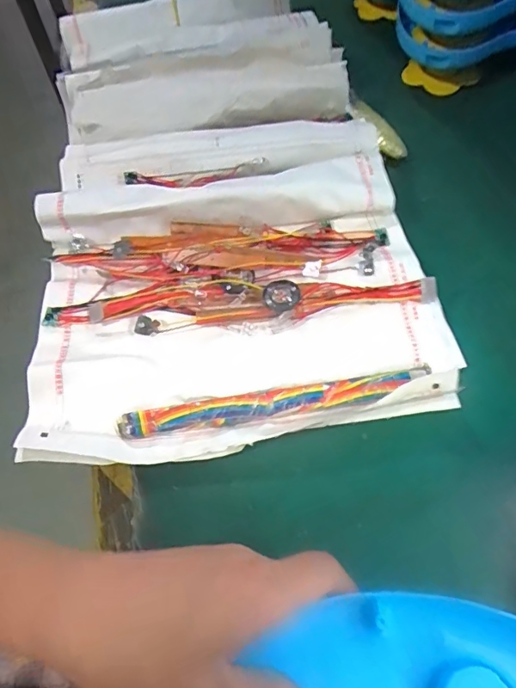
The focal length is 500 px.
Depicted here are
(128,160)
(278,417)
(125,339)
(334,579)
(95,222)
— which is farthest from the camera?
(128,160)

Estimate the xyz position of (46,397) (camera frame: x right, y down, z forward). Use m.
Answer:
(-0.142, 0.036, 0.333)

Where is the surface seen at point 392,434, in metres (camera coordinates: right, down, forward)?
(0.088, 0.059, 0.324)

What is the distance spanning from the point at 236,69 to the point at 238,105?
0.099ft

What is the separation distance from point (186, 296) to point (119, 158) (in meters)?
0.18

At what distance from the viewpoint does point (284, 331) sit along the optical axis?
36.3 centimetres

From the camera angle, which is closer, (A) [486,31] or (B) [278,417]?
(B) [278,417]

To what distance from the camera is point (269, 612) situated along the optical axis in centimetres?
21.5

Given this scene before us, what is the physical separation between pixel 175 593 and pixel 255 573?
1.42 inches

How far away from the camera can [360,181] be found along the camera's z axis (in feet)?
1.32

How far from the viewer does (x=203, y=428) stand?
1.073 ft

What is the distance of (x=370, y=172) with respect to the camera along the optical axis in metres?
0.41

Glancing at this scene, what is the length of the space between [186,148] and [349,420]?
0.942ft

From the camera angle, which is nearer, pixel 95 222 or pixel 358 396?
pixel 358 396

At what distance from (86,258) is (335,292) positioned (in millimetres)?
204

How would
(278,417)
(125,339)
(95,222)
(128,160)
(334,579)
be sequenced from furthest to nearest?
1. (128,160)
2. (95,222)
3. (125,339)
4. (278,417)
5. (334,579)

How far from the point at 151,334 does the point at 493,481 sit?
0.25 metres

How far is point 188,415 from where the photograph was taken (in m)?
0.33

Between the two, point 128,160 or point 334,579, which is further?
point 128,160

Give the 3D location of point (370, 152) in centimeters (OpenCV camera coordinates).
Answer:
(9.6, -16.4, 42.4)

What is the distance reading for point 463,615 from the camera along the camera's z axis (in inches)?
9.00

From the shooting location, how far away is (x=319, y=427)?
332 mm

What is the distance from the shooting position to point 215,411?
326mm
